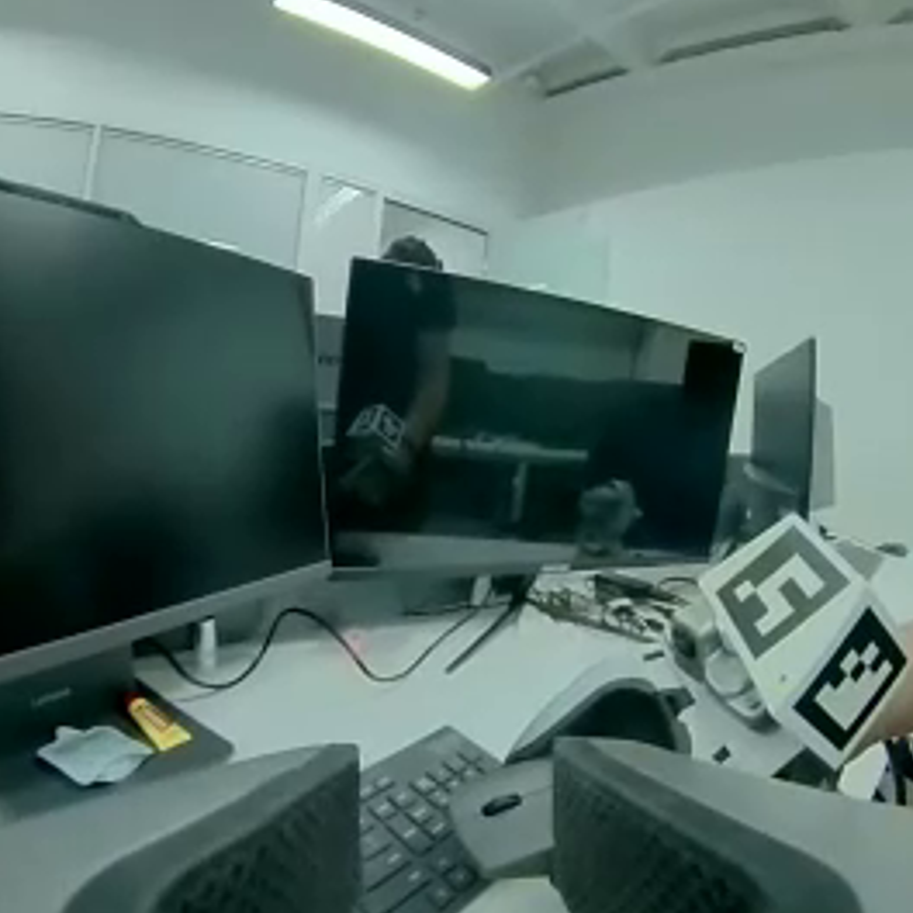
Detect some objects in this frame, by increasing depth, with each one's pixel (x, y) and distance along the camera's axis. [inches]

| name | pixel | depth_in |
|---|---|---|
| black computer mouse | [503, 817] | 8.7 |
| black computer monitor | [485, 427] | 24.6 |
| black computer monitor | [783, 444] | 32.0 |

